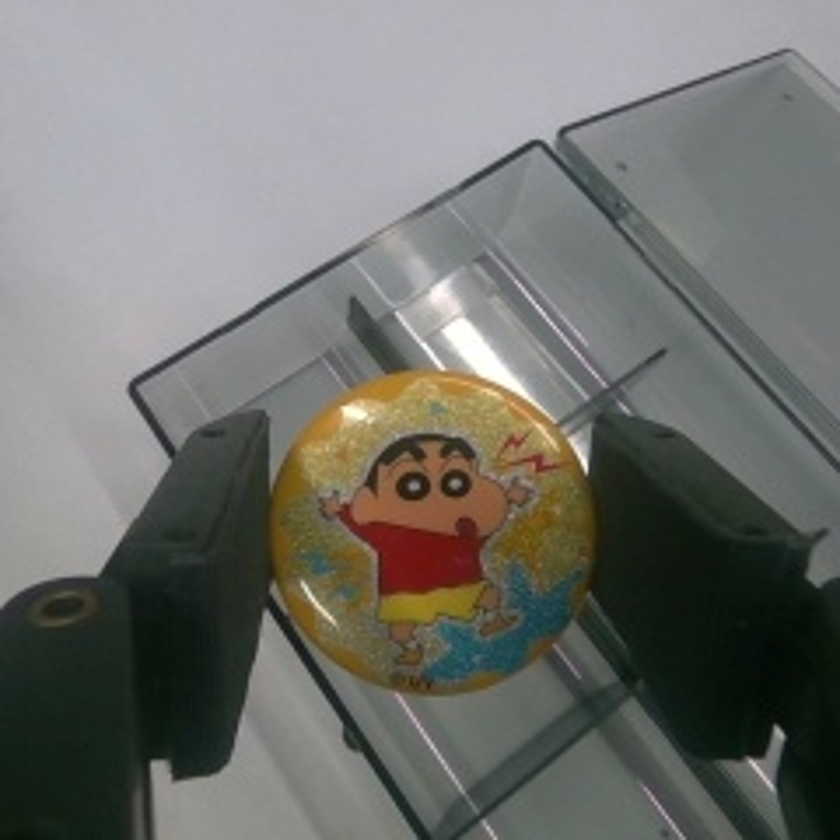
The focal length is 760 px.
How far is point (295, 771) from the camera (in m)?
0.187
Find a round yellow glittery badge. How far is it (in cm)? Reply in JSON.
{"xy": [435, 516], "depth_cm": 8.4}
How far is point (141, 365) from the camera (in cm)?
22.2
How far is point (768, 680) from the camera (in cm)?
6.8
